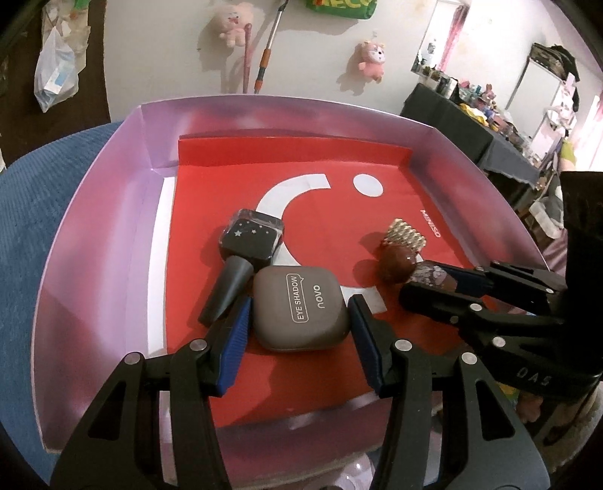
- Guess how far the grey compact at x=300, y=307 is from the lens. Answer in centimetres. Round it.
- 11 centimetres
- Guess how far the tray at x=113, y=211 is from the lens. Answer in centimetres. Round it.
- 11 centimetres
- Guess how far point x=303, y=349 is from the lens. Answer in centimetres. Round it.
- 10 centimetres
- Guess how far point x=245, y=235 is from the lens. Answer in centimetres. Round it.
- 14 centimetres
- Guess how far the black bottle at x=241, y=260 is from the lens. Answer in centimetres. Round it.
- 13 centimetres
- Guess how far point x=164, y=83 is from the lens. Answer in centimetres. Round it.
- 84 centimetres
